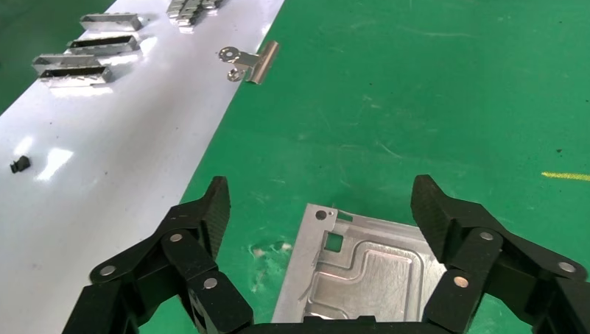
From the camera's point of view, how much farther is the spot at pixel (x=428, y=57) than the spot at pixel (x=417, y=308)?
0.141 m

How far does the spot at pixel (x=459, y=36) sit from the spot at pixel (x=563, y=44)?
0.109 m

Taking depth into account, what's the distance between the spot at pixel (x=376, y=251) and the spot at pixel (x=417, y=308)?
0.048 m

If I'm looking through this camera, how far away is the spot at pixel (x=376, y=251)?
0.249 m

Does the camera see the spot at pixel (x=459, y=36) from a shorter distance than the spot at pixel (x=553, y=160)? Yes or no?
no

